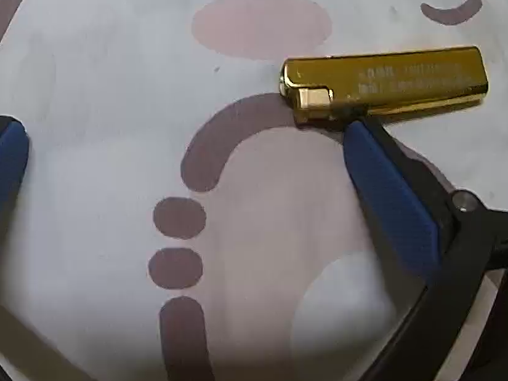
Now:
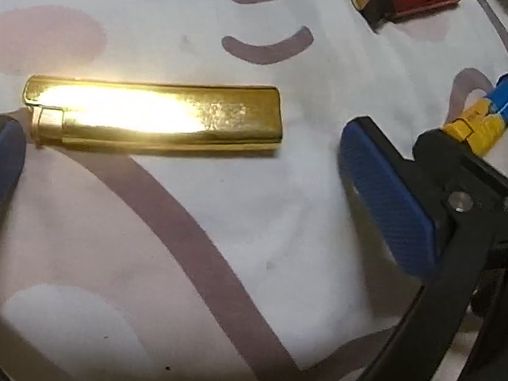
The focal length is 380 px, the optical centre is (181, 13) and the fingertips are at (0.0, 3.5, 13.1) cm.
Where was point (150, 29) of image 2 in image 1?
[362, 4]
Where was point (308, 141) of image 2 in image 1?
[502, 88]
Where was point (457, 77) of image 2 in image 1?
out of view
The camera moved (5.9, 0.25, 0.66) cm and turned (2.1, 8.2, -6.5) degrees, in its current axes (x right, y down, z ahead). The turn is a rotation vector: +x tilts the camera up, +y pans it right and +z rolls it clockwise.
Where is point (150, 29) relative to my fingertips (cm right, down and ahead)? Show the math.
Match in image 1: (362, 4)
Lens distortion: too large to triangulate
Depth by eye ≈ 13.2 cm
Right of the camera = (x − centre x) × depth / focal length = (150 − 181) × 13.2 / 380 = -1.1 cm
Down from the camera = (y − centre y) × depth / focal length = (29 − 13) × 13.2 / 380 = 0.6 cm
From the fingertips = (right, down, depth) − fingertips = (-1.1, 0.6, 13.2) − (0.0, 3.5, 13.1) = (-1.1, -2.9, 0.1) cm
Would closing now pinch that exact spot? no
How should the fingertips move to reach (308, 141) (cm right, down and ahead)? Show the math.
Match in image 1: (502, 88)
Lens distortion: too large to triangulate
Depth by eye ≈ 11.3 cm
Right of the camera ≈ 4.1 cm
Down from the camera ≈ 4.2 cm
From the fingertips = (right, down, depth) − fingertips = (4.1, 4.2, 11.3) − (0.0, 3.5, 13.1) = (4.1, 0.7, -1.8) cm
Would closing now pinch that exact spot? maybe
